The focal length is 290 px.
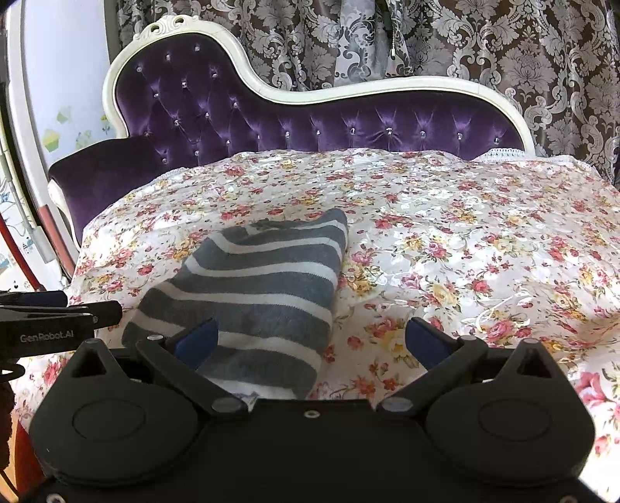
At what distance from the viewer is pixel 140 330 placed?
0.649 ft

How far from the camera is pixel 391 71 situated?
0.617 m

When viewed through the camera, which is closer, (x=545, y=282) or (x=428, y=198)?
(x=545, y=282)

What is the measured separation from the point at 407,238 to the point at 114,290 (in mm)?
376

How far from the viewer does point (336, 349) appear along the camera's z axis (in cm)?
22.1

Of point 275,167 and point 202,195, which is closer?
point 202,195

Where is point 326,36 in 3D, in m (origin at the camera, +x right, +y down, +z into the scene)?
(0.033, -0.584, 0.617)

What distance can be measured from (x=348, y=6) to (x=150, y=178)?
2.430 feet

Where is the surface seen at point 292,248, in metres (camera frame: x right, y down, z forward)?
(-0.020, -0.005, 0.270)

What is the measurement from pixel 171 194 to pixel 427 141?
0.635m

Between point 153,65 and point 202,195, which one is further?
point 153,65

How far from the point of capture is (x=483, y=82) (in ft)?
1.863

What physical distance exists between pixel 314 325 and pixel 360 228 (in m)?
0.196

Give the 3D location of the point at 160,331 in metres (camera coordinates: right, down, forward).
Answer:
(-0.122, 0.062, 0.202)

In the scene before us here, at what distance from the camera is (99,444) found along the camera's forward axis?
0.112 feet

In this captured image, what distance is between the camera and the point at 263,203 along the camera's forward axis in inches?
19.04

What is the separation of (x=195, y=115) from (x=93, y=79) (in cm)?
45.4

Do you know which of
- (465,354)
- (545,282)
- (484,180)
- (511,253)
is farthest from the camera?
(484,180)

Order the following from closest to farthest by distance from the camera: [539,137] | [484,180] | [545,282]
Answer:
[545,282], [484,180], [539,137]

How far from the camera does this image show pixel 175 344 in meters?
0.091

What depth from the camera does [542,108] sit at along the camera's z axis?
502 millimetres

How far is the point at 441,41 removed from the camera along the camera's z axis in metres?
0.527

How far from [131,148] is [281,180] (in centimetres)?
54.2
